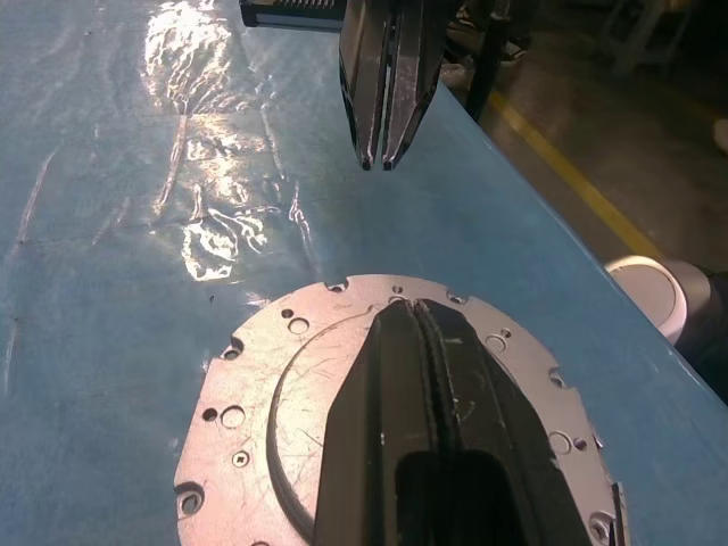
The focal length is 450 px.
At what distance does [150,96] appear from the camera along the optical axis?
0.252 meters

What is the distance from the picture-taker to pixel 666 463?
0.139 metres

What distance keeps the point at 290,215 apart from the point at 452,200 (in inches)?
3.11

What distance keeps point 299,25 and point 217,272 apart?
3.93 inches

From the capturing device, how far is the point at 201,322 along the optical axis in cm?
15.7

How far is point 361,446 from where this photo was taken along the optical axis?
6.1cm

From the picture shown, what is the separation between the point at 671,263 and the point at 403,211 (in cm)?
23.2

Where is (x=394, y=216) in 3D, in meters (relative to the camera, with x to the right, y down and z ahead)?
(0.013, -0.028, 0.207)

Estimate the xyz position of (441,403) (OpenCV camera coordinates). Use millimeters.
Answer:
(11, 18, 65)

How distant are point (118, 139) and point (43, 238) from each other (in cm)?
7.2

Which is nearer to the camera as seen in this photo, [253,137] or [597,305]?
[597,305]

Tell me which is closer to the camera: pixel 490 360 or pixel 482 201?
pixel 490 360

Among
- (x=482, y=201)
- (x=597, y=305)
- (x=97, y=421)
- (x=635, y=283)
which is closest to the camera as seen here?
(x=97, y=421)

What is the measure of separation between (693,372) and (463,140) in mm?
162

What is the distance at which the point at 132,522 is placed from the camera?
115mm

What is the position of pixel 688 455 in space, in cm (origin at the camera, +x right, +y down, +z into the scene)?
(10.3, 5.7, 14.2)

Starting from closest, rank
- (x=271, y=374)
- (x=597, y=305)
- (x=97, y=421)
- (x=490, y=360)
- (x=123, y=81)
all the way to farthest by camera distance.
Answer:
(x=490, y=360), (x=271, y=374), (x=97, y=421), (x=597, y=305), (x=123, y=81)

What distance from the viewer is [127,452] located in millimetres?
126

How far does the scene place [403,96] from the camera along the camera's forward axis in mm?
128

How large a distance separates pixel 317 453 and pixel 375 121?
3.53 inches

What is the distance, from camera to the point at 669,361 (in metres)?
0.167

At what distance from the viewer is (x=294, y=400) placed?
0.320 ft
